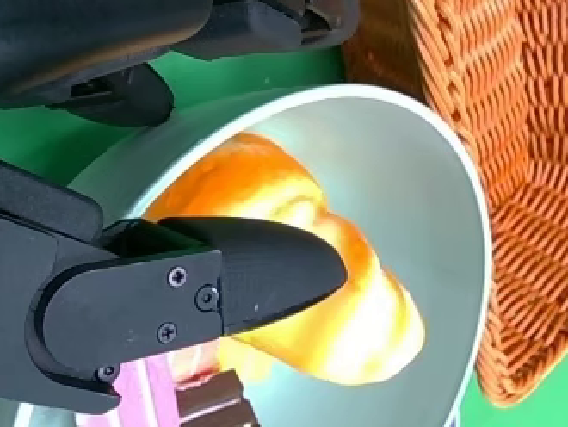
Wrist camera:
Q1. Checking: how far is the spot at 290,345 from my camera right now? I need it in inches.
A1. 8.4 inches

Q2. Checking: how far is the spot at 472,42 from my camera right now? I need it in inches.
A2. 14.3 inches

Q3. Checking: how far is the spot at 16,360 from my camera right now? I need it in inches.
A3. 3.6 inches

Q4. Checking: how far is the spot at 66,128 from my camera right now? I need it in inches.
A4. 9.8 inches

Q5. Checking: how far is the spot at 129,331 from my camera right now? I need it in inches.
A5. 4.0 inches

